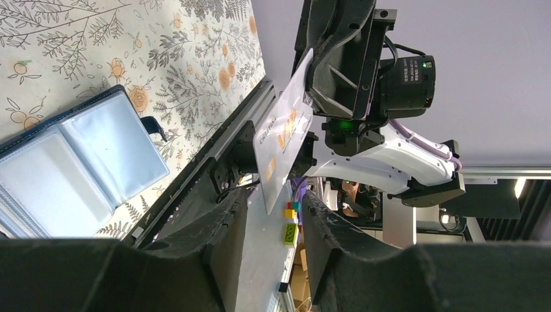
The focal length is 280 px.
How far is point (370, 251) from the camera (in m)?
0.068
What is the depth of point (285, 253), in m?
0.875
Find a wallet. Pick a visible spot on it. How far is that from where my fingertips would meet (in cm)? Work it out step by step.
Where the fingertips would meet: pixel (272, 194), depth ≈ 14.9 cm
Wallet: pixel (81, 162), depth ≈ 24.0 cm
Forward = object depth - fingertip depth = 24.0 - 14.9 = 9.1 cm
Right of the fingertips ≈ -16.7 cm
Down from the fingertips ≈ -1.5 cm
Straight-line distance = √(forward² + right² + down²) = √(9.1² + (-16.7)² + (-1.5)²) = 19.1 cm
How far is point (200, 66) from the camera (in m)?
0.440
